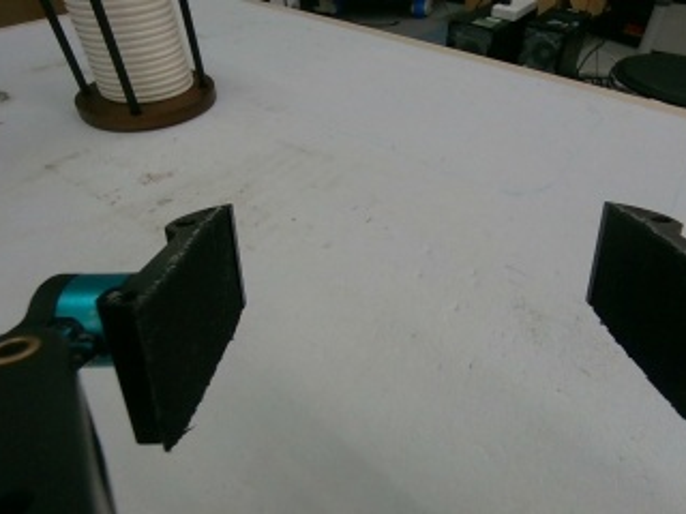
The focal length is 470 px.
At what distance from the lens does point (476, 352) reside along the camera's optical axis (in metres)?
0.205

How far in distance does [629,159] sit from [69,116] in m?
0.430

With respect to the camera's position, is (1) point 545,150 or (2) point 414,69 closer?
(1) point 545,150

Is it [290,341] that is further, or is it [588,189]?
[588,189]

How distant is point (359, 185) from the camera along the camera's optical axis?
0.304 m

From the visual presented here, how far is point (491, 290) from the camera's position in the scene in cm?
23.3

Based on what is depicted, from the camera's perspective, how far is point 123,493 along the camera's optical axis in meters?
0.167

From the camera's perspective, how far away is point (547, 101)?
394 mm

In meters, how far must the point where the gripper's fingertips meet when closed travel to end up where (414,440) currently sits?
0.091

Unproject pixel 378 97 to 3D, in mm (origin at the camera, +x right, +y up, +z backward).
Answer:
(31, 139, -403)

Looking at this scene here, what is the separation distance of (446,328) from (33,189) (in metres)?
0.272

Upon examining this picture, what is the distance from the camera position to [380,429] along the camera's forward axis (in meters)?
0.180

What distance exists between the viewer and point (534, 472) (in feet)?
0.542

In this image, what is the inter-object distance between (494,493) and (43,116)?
1.358 feet

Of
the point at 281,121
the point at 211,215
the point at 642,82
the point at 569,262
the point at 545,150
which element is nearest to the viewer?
the point at 211,215

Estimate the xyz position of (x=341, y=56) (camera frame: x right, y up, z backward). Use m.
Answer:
(0.000, 0.205, -0.476)

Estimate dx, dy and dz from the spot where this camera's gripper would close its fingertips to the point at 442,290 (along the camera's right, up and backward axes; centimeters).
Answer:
(3.3, -1.0, -12.2)

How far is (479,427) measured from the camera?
0.586ft

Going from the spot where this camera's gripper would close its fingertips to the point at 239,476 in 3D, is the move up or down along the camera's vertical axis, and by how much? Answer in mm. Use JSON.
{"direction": "down", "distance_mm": 72}

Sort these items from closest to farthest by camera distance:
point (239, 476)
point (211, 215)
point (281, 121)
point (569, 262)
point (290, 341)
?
point (211, 215) < point (239, 476) < point (290, 341) < point (569, 262) < point (281, 121)

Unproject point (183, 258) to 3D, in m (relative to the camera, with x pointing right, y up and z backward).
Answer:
(-0.028, 0.000, -0.084)

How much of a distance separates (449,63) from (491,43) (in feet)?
4.181

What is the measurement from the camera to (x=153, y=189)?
0.306 m

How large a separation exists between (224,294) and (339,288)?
0.447 feet

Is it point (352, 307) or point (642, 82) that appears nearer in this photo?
point (352, 307)

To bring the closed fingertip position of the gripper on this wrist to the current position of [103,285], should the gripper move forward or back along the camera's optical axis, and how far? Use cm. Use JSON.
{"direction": "back", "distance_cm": 2.8}

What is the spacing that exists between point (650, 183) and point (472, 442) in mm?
237
